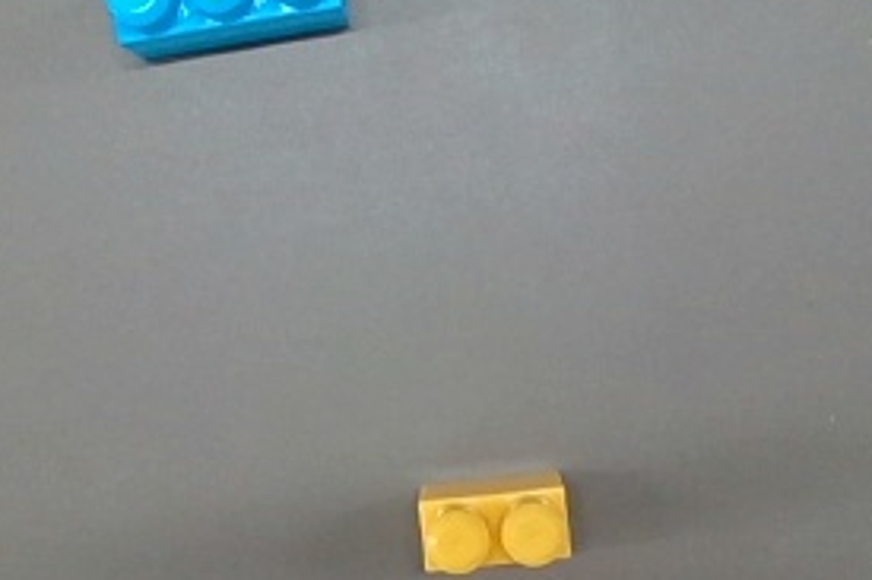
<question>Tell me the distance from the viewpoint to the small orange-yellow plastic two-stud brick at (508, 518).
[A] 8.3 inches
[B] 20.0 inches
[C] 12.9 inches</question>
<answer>[B] 20.0 inches</answer>
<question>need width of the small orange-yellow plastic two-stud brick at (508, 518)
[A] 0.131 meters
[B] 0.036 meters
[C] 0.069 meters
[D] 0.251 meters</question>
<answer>[B] 0.036 meters</answer>
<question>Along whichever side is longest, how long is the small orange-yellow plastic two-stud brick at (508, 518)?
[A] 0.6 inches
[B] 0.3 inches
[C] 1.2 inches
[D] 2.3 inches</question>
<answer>[D] 2.3 inches</answer>
